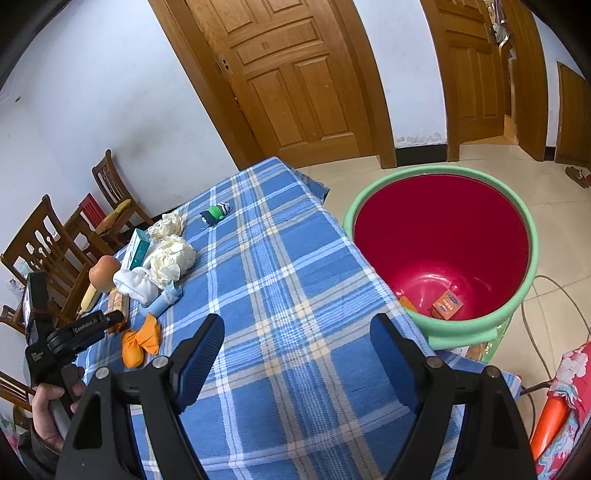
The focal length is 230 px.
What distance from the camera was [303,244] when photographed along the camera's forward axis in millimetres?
232

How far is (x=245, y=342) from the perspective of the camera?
180 millimetres

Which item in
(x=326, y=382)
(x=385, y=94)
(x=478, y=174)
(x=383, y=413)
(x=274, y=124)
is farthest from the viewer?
(x=274, y=124)

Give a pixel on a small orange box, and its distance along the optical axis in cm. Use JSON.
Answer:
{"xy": [448, 305], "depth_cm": 33.2}

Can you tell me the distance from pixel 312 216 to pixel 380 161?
120.2 centimetres

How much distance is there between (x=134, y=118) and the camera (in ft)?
3.436

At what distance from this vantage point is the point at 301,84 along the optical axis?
1093 millimetres

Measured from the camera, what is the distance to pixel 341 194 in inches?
47.94

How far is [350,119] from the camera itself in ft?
4.009

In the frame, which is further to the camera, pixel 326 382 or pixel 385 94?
pixel 385 94

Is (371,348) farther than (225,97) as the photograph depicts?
No

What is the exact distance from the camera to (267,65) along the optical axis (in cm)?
100.8

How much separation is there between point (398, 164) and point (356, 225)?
1.200 meters

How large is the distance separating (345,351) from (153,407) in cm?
12.9

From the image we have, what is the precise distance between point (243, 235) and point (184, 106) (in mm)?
1309

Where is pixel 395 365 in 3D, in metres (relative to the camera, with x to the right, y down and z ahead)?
(0.040, 0.044, 0.078)

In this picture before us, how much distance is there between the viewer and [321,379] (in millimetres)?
139

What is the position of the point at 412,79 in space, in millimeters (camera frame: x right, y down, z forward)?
(598, -918, 782)
